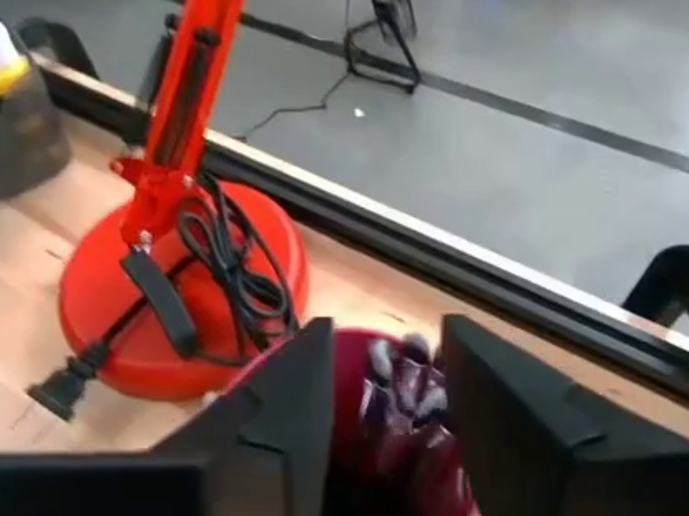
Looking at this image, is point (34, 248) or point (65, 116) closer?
point (34, 248)

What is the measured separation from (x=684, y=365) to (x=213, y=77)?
0.281m

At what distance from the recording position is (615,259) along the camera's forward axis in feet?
4.482

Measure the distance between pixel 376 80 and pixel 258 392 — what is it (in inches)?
75.06

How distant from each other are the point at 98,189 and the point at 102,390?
0.540ft

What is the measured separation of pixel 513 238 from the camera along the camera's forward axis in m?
1.420

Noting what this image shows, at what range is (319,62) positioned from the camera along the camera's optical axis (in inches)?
76.73

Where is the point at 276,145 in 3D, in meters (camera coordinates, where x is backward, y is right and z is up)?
(-1.684, -0.214, 0.355)

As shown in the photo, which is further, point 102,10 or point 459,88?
point 102,10

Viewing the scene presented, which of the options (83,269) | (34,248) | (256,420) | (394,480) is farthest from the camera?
(34,248)

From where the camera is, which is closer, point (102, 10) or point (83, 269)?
point (83, 269)

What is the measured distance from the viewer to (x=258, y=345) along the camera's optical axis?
0.276 metres

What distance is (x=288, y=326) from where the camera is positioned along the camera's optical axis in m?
0.278

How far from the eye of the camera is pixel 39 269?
1.159 feet

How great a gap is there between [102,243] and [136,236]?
6.1 centimetres

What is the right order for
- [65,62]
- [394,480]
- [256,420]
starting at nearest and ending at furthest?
[256,420]
[394,480]
[65,62]

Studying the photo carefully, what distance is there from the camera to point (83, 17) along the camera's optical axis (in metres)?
2.200

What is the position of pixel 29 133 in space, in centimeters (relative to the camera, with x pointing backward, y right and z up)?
(-37.4, -22.2, 8.8)

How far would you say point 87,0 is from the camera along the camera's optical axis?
2.280 metres

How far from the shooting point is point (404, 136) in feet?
5.501

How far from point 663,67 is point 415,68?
0.876 metres

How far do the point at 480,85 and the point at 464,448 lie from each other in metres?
1.890

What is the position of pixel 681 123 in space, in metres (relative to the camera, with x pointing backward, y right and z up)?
(-1.668, 1.058, 0.423)
